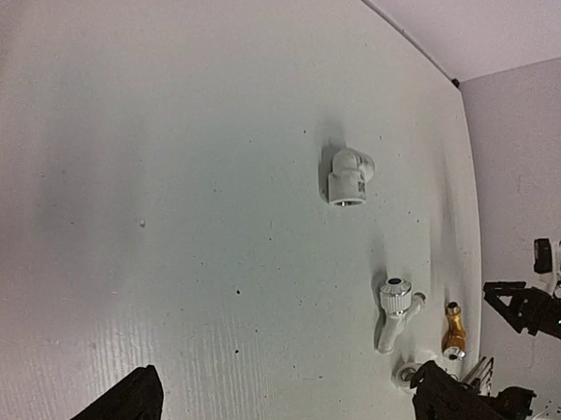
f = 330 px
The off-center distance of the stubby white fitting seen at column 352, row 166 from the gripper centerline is 5.8 cm to the right.
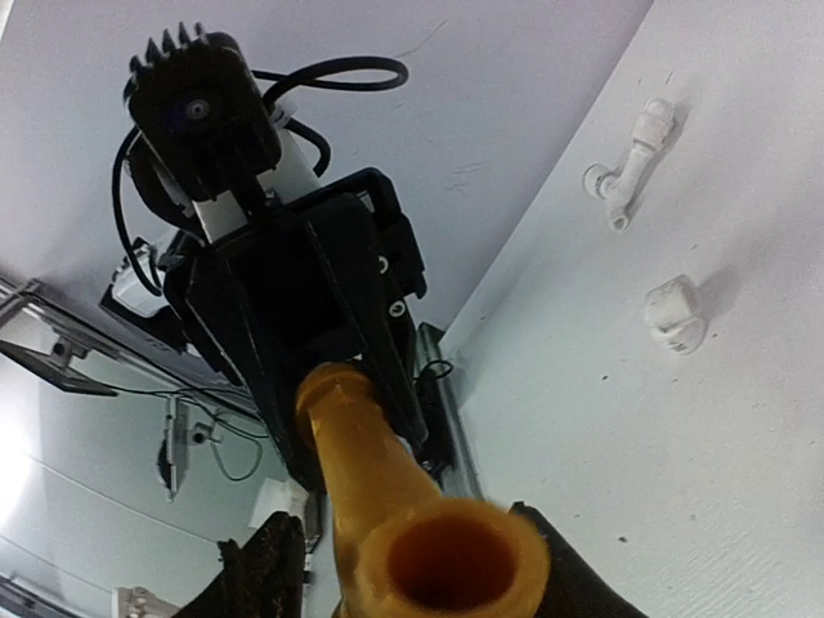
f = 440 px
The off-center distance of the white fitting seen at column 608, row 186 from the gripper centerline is 22.1 cm to the right.
